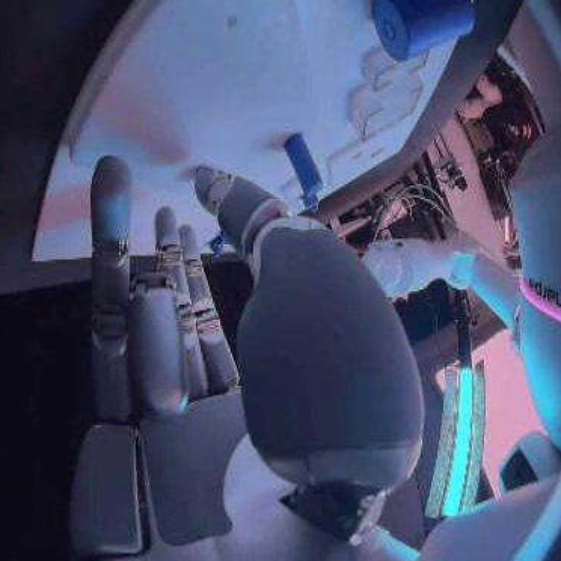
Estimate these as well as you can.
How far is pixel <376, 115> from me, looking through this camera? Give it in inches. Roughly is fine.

approx. 6 in

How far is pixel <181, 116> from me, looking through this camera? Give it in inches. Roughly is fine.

approx. 3 in

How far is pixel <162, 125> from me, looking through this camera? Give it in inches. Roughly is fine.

approx. 3 in

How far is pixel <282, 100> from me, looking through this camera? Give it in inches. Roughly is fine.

approx. 5 in

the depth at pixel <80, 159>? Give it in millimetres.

approx. 62 mm

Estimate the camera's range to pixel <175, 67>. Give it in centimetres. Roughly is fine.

approx. 6 cm

